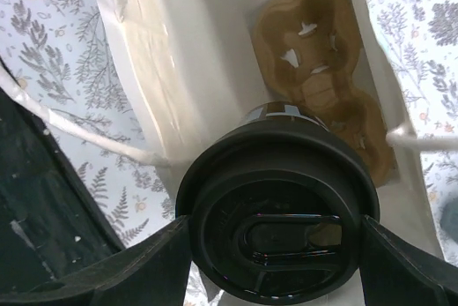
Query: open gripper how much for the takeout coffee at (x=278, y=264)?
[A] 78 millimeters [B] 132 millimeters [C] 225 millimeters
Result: [A] 78 millimeters
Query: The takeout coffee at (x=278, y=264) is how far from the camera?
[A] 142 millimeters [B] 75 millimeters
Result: [A] 142 millimeters
